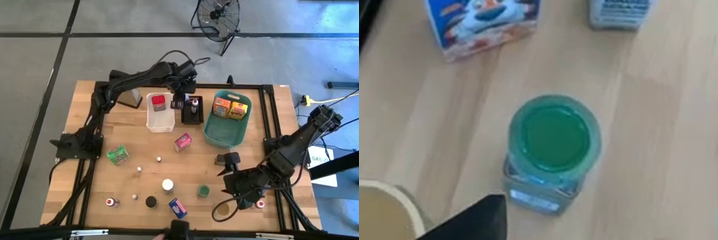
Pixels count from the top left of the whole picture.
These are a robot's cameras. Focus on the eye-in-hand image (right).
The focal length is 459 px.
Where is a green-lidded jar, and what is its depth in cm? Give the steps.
Position in the image: (548, 149)
Edges: (509, 140), (593, 166)
Size in pixels = sqrt((593 - 509)**2 + (166 - 140)**2) = 88 px
Actual size ~ 4.1 cm
Distance from the camera = focal length * actual size / size in pixels = 459 * 4.1 / 88 = 21.4 cm
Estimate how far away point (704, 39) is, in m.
0.37
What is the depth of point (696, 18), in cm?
37.7
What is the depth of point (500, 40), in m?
0.34
